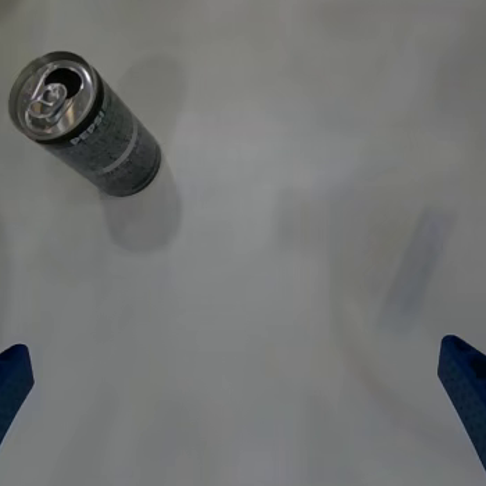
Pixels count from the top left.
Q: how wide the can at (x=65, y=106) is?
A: roughly 0.049m
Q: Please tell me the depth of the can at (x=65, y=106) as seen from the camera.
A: roughly 0.290m
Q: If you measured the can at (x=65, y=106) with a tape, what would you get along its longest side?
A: roughly 0.110m
